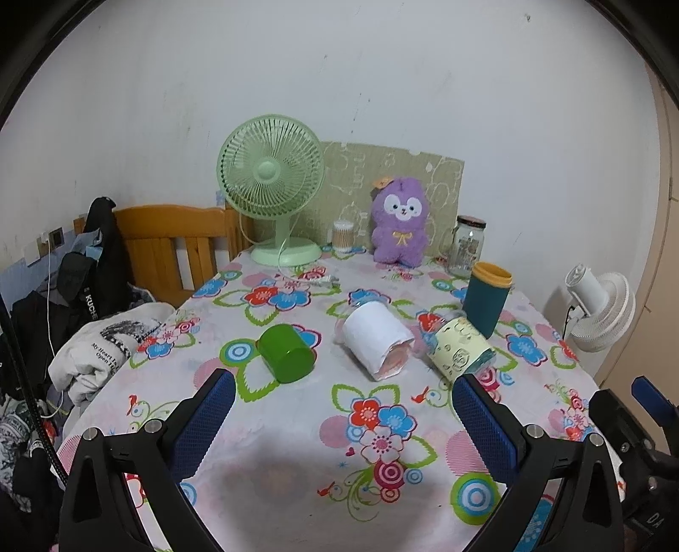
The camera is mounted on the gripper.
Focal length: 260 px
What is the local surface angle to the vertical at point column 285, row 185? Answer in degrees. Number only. 10
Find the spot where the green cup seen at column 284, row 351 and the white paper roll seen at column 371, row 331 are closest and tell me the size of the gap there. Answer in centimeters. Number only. 4
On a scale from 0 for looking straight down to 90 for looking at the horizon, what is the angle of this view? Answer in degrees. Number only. 66
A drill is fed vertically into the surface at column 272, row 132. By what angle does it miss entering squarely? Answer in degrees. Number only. 78
